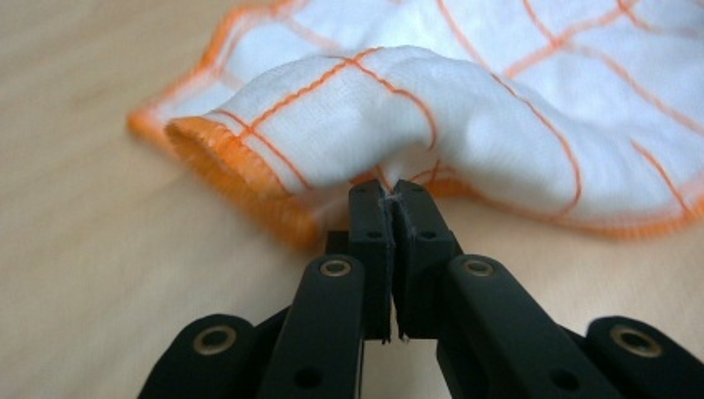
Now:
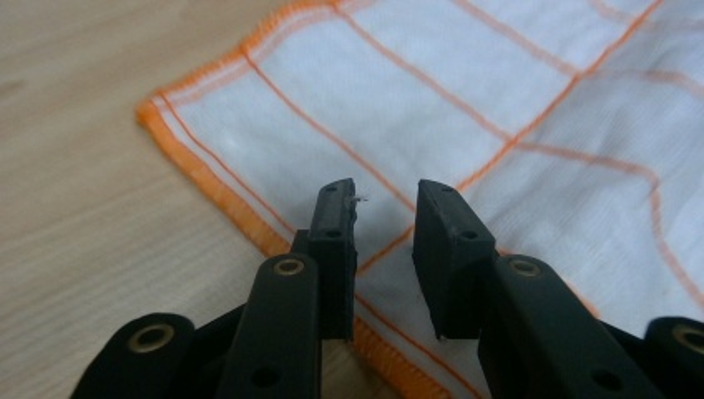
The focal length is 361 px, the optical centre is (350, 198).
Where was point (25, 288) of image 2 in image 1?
out of view
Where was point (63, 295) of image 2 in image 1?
out of view
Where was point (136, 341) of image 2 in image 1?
on the gripper
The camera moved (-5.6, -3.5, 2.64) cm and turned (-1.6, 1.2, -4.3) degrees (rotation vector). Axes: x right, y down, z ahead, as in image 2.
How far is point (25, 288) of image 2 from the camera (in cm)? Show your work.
In image 1: out of view, so can't triangulate
Estimated depth: about 10.3 cm
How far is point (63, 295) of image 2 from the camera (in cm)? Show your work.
In image 1: out of view, so can't triangulate
Estimated depth: about 10.2 cm
